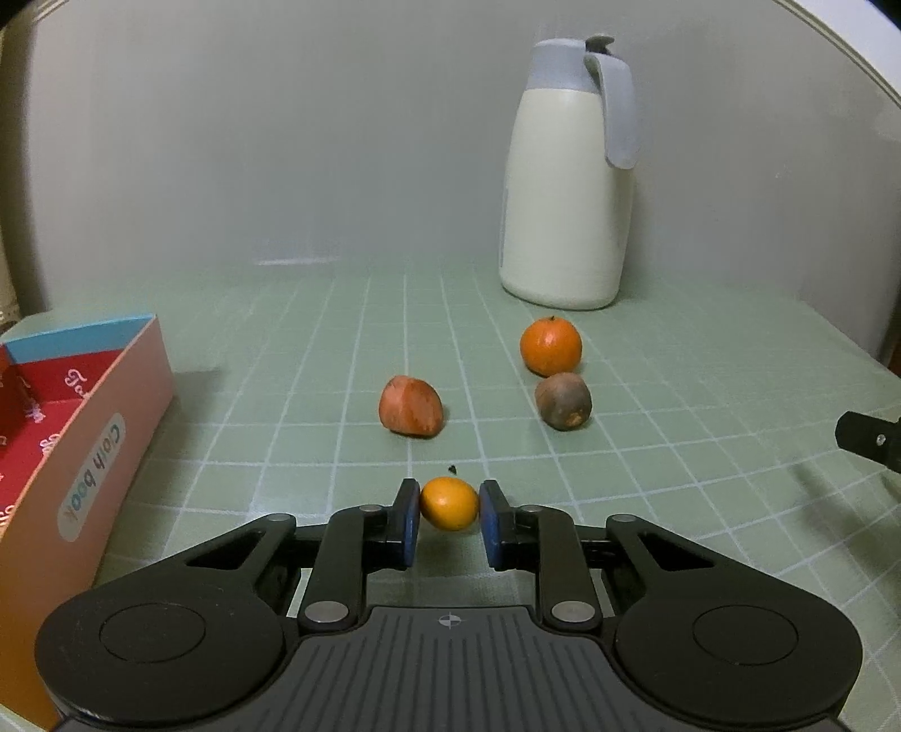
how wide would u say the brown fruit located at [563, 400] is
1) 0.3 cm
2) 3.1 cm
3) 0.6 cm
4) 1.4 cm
2) 3.1 cm
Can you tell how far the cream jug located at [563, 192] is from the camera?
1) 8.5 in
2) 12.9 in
2) 12.9 in
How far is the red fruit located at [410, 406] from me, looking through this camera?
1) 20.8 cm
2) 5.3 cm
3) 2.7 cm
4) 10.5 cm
1) 20.8 cm
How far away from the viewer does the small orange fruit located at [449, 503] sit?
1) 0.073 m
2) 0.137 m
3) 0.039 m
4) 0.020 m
2) 0.137 m
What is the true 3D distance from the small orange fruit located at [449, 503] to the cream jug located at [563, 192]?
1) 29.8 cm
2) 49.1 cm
1) 29.8 cm
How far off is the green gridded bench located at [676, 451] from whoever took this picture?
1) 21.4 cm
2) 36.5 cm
1) 21.4 cm
